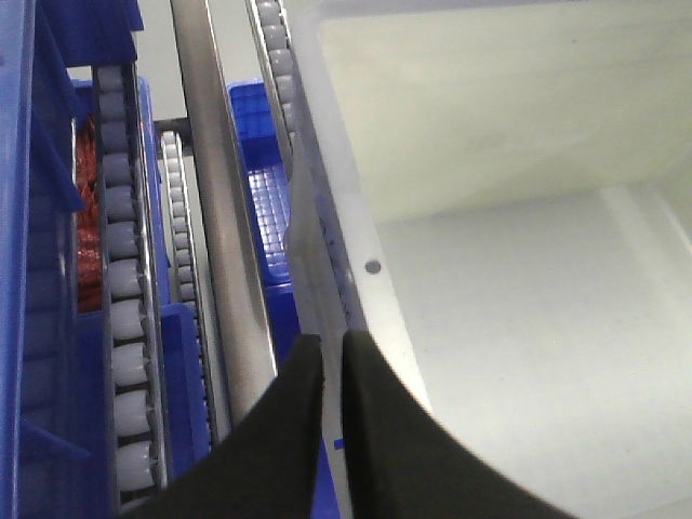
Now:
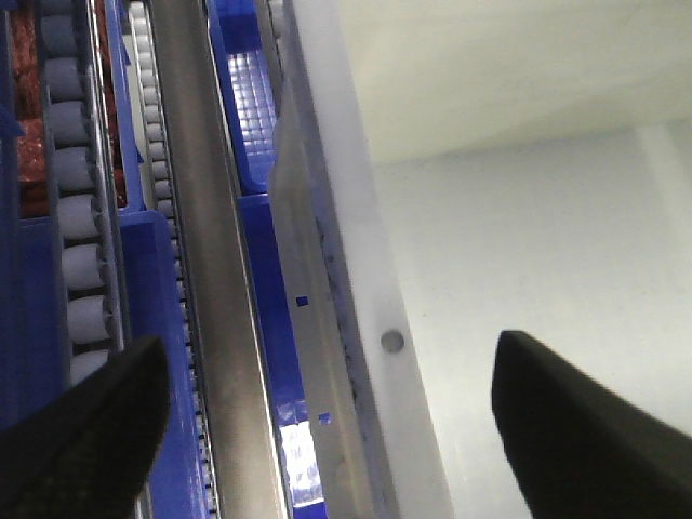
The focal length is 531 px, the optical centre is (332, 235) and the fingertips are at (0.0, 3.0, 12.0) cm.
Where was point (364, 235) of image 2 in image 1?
[351, 200]
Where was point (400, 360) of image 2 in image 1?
[378, 277]
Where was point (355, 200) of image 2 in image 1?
[344, 180]
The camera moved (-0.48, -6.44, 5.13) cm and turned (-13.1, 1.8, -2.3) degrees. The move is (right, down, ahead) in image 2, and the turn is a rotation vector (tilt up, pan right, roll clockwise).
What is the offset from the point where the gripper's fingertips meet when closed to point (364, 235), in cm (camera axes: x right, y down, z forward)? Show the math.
In image 1: (351, 200)
Lens distortion: small
Without the rotation = (351, 200) rotated by (13.1, -1.8, 2.3) degrees = (339, 75)
Parallax in y = 75 - 235 = -160 px
Pixels from centre = 75 - 235 = -160 px
Depth = (focal length × move down - pixels from centre × move ahead) / parallax = (531 × (-6.44) - (-160) × 5.13) / (-160) = (-3419.64 - (-820.8)) / (-160) = -2598.84 / (-160) = 16.2 cm
Right of the camera = (x - centre x) × depth / focal length = (364 - 332) × 16.2 / 531 = 1.0 cm
Down from the camera = (y - centre y) × depth / focal length = (235 - 235) × 16.2 / 531 = 0.0 cm
Offset = (right, down, depth) - fingertips = (1.0, 0.0, 16.2) - (0.0, 3.0, 12.0) = (1.0, -3.0, 4.2) cm
Between the fingers? no
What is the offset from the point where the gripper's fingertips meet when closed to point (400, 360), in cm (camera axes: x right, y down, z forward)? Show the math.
In image 1: (378, 277)
Lens distortion: small
Without the rotation = (378, 277) rotated by (13.1, -1.8, 2.3) degrees = (362, 156)
Parallax in y = 156 - 360 = -204 px
Pixels from centre = 156 - 235 = -79 px
Depth = (focal length × move down - pixels from centre × move ahead) / parallax = (531 × (-6.44) - (-79) × 5.13) / (-204) = (-3419.64 - (-405.27)) / (-204) = -3014.37 / (-204) = 14.8 cm
Right of the camera = (x - centre x) × depth / focal length = (400 - 332) × 14.8 / 531 = 1.9 cm
Down from the camera = (y - centre y) × depth / focal length = (360 - 235) × 14.8 / 531 = 3.5 cm
Offset = (right, down, depth) - fingertips = (1.9, 3.5, 14.8) - (0.0, 3.0, 12.0) = (1.9, 0.5, 2.8) cm
Between the fingers? no
